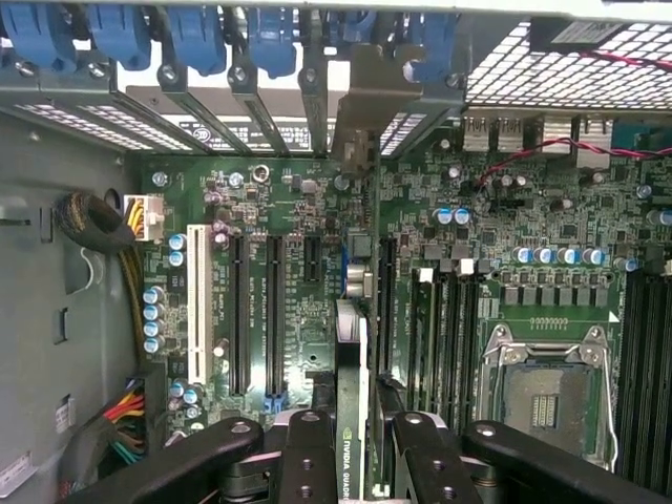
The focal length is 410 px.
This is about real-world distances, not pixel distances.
> Tell me how far it is between the spot at (280, 331) and the spot at (615, 433). No need to be exact. Use a full sentence.
The spot at (280, 331) and the spot at (615, 433) sit about 20cm from each other.
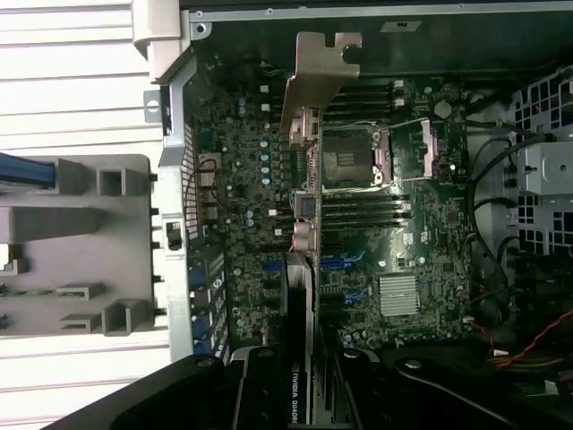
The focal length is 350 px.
> Tell me how far it is between the spot at (269, 299) and the spot at (176, 298). No need to be exact. Use a full sentence.
The spot at (269, 299) and the spot at (176, 298) sit about 17cm from each other.
